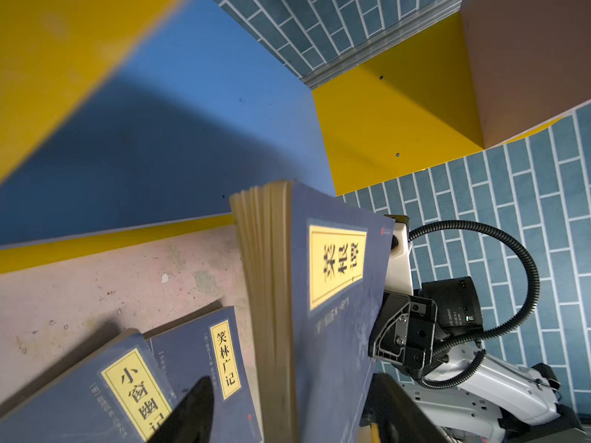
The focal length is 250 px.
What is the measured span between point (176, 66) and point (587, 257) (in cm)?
86.6

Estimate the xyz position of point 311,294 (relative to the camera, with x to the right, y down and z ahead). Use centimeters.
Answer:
(0.5, 2.2, 7.9)

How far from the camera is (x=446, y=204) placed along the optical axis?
0.68m

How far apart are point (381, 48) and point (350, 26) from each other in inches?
4.65

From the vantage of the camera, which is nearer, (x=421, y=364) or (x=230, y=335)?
(x=421, y=364)

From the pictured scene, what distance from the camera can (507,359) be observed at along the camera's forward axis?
0.65 m

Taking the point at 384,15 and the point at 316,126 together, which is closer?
the point at 316,126

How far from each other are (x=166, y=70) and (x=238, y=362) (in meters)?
0.33

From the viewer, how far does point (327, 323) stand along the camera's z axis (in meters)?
0.09

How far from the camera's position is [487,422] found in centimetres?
36.5

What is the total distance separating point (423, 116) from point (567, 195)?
442 millimetres

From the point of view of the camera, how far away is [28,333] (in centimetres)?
19.0

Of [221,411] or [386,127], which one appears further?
[386,127]

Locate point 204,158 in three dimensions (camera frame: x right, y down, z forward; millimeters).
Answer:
(-74, -46, 206)

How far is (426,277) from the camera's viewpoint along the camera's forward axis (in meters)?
0.72

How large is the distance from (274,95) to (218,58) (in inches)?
4.19

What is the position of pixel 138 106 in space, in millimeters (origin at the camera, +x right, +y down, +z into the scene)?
(-100, -68, 165)

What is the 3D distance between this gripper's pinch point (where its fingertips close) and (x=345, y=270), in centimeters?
5.0

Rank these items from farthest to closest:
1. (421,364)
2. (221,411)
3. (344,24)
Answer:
(344,24)
(221,411)
(421,364)

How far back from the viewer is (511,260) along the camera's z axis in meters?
0.63

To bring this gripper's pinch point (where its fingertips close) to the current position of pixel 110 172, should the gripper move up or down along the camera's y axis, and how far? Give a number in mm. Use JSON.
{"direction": "up", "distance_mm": 83}

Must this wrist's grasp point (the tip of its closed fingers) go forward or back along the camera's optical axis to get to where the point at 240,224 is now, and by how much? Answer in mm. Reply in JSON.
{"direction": "back", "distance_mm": 21}

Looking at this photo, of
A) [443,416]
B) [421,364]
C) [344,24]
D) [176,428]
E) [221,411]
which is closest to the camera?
[176,428]

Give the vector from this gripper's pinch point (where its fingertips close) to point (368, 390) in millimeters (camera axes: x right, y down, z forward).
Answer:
(61, 70, 104)

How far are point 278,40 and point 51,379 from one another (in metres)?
0.69

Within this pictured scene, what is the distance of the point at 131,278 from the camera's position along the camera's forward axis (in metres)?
0.27

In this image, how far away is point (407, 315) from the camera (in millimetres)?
217
